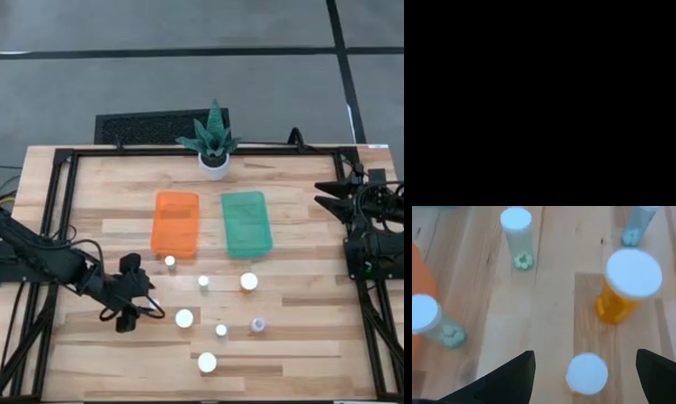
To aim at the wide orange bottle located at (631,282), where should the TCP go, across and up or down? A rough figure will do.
right 4 cm / up 3 cm
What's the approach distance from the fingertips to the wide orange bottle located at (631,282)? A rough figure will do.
roughly 6 cm
